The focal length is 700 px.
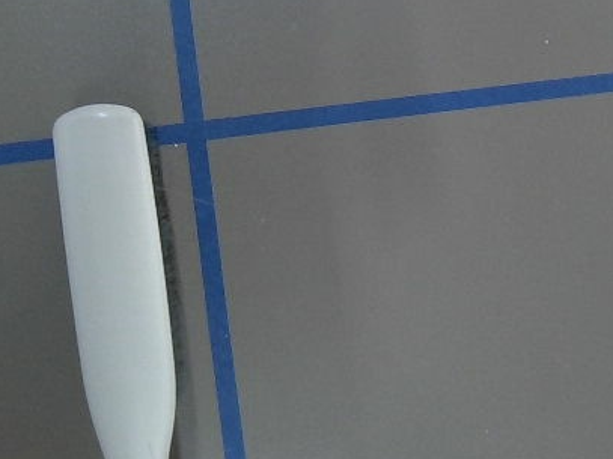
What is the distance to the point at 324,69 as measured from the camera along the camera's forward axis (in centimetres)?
35.1

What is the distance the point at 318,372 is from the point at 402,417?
0.158ft

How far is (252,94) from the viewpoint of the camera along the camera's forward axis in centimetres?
34.8

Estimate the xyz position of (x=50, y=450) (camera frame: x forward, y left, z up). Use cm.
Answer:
(33.6, 12.3, -10.6)

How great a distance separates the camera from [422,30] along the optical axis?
0.355m

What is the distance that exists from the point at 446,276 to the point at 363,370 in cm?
6.4

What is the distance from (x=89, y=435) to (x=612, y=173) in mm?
294

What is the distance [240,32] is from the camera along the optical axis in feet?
1.142

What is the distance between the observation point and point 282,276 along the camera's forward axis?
347mm

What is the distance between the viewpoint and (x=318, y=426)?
0.346 m

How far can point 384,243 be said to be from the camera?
0.351 m

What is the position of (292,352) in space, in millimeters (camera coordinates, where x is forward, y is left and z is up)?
(347, 7, -61)

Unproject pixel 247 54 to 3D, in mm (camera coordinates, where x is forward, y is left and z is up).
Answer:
(348, 29, 88)

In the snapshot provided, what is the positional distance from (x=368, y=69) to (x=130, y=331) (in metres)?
0.173

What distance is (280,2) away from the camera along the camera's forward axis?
0.350m

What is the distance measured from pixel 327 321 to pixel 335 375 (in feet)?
0.089

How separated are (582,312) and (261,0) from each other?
0.228m

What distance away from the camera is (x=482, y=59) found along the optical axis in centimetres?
35.7
